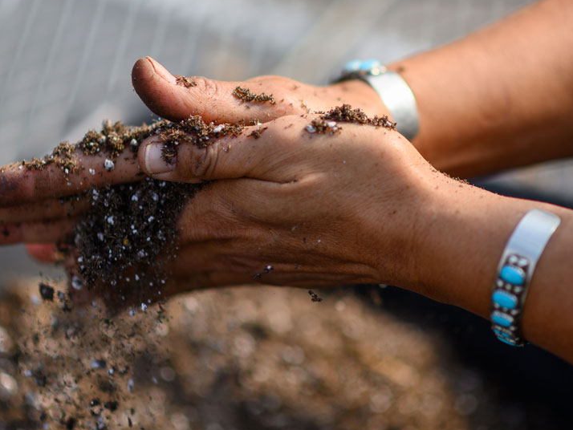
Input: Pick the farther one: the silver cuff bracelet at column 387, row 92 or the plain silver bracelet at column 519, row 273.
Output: the silver cuff bracelet
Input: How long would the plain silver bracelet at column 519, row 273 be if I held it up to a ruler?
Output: 5.0 cm
